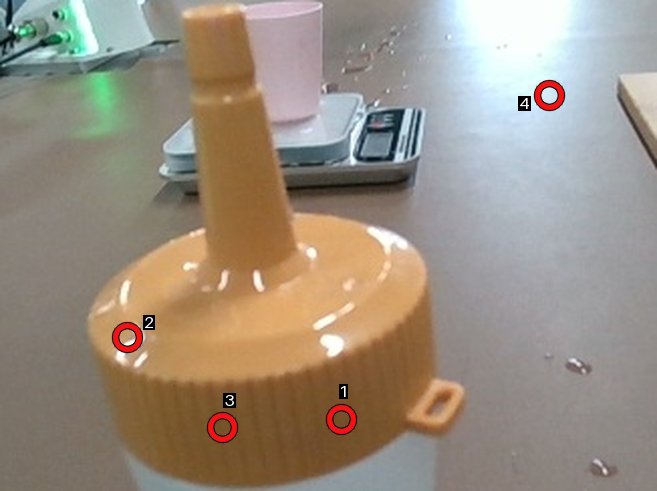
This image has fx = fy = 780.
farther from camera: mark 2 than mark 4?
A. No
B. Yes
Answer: A.
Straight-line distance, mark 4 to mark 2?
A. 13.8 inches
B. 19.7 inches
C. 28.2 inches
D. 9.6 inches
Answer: C.
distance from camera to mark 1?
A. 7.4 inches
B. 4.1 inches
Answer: B.
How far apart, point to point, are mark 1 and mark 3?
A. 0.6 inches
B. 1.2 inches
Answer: A.
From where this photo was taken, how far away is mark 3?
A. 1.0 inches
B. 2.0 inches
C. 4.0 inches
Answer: C.
